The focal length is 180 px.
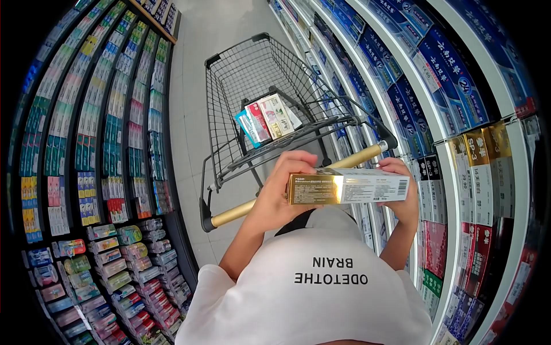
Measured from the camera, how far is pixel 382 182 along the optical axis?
226mm

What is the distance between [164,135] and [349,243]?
5.847ft

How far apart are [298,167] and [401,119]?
464 mm

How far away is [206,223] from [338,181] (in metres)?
0.32

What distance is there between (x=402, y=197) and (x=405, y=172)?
1.64 inches

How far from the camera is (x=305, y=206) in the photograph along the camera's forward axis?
0.782 feet

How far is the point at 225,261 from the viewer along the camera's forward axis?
1.038 ft

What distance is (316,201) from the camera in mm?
225

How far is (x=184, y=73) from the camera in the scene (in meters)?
1.56

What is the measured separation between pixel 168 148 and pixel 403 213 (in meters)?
1.81

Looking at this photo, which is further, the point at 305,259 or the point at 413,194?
the point at 413,194

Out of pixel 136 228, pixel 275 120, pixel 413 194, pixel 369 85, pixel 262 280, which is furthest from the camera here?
pixel 136 228

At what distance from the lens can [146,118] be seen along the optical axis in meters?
1.21

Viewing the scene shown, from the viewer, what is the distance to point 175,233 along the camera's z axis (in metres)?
1.33

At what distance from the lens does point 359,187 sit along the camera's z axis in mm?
225

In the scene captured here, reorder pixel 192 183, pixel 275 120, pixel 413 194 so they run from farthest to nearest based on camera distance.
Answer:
pixel 192 183 > pixel 275 120 > pixel 413 194

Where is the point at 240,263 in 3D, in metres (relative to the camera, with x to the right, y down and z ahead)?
(-0.069, 0.156, 0.295)

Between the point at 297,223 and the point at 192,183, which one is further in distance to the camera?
the point at 192,183

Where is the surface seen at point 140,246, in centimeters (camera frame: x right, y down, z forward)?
(-101.6, 50.0, 94.1)

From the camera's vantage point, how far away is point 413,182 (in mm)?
238

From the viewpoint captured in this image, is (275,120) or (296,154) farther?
(275,120)

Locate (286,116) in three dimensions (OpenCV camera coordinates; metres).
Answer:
(0.043, -0.315, 0.846)

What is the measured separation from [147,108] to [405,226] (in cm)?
190.9
